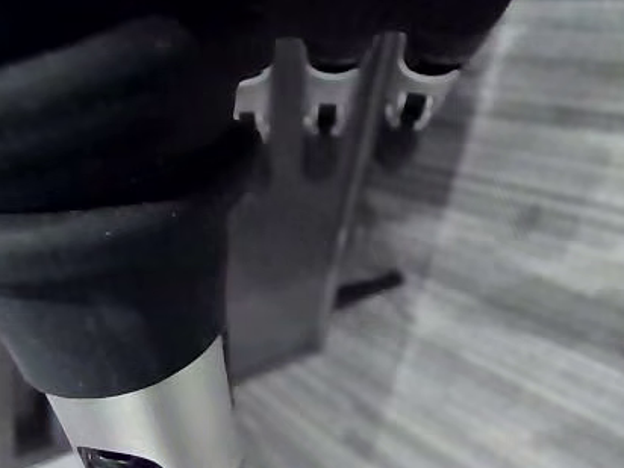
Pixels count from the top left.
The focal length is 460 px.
the point at (x=558, y=309) camera range: 0.633 m
the point at (x=240, y=78) z-depth: 0.061 m
distance camera to the point at (x=592, y=26): 0.579 m
